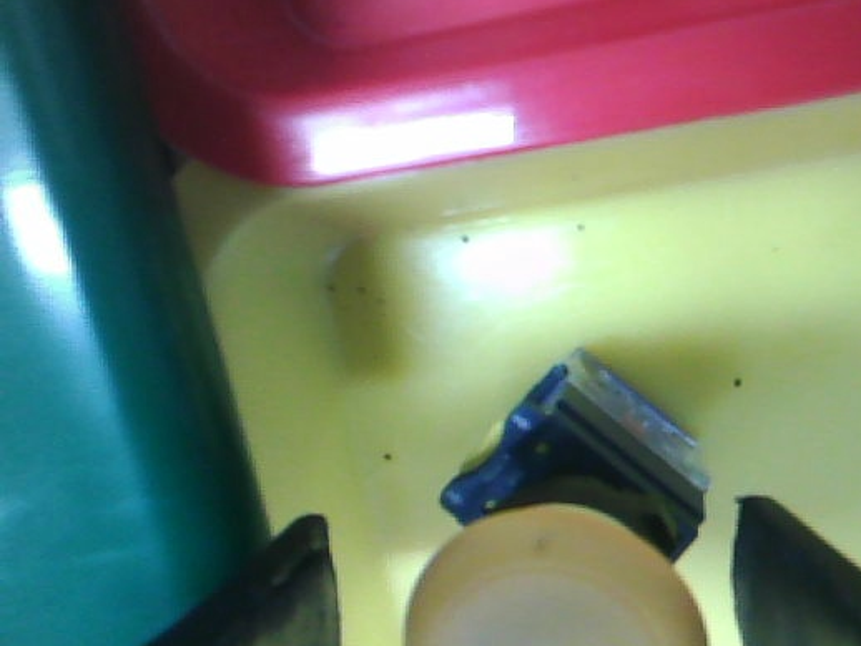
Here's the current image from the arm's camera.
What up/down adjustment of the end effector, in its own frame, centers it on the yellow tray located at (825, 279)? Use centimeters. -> The gripper should go 2.8 cm up.
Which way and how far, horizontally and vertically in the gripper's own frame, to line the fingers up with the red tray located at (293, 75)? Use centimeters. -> You'd move 4.3 cm left and 6.5 cm up.
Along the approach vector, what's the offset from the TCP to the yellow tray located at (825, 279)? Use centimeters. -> Approx. 5.4 cm.
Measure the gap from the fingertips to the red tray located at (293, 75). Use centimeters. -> That's about 9.2 cm.
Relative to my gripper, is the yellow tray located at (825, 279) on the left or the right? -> It's right for the yellow tray located at (825, 279).
